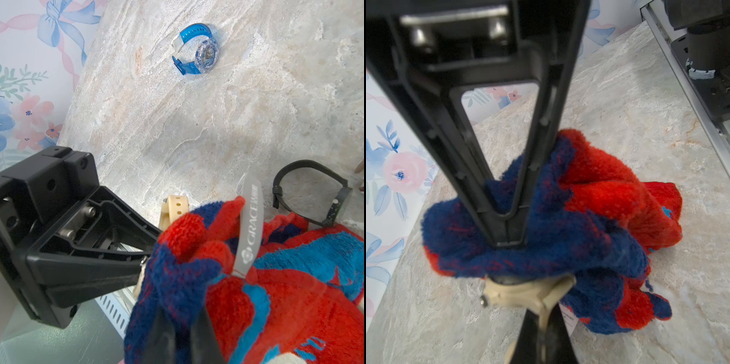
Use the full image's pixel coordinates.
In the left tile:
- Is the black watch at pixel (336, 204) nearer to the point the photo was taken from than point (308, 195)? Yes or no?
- yes
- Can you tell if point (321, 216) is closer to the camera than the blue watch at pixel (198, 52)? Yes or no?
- yes
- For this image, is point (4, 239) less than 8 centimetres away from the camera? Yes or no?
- no
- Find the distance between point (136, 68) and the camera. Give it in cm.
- It's 42.6 centimetres away.
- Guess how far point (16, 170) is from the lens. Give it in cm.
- The camera is 11.6 centimetres from point (16, 170).
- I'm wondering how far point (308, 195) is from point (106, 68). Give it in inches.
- I get 19.0 inches.
